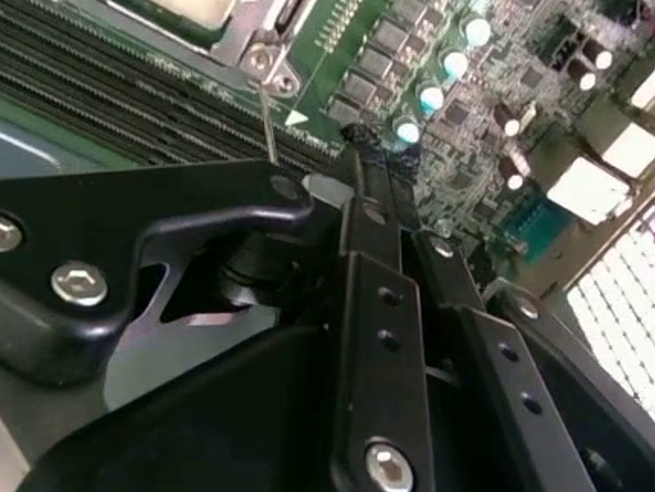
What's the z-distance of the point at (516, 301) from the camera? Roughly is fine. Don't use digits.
One hundred nineteen millimetres.
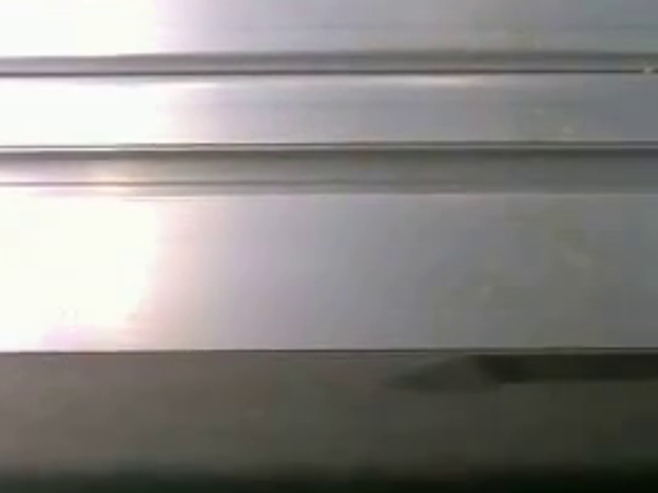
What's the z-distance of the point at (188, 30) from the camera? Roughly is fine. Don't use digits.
One hundred ninety-seven millimetres.
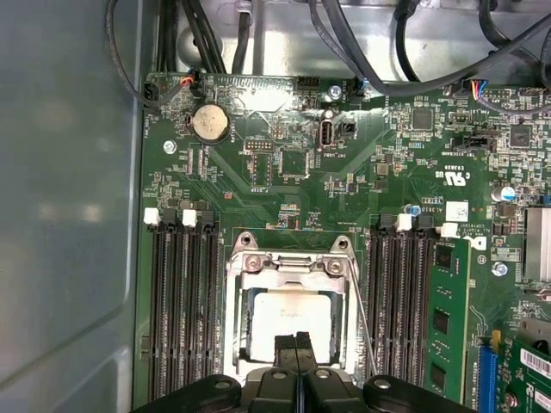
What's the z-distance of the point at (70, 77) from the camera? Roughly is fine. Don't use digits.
One hundred thirty millimetres.
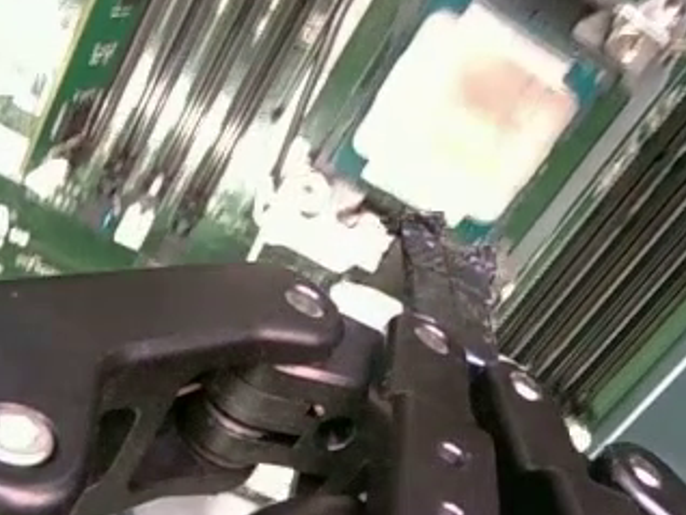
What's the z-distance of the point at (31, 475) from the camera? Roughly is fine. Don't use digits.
Sixty-six millimetres.
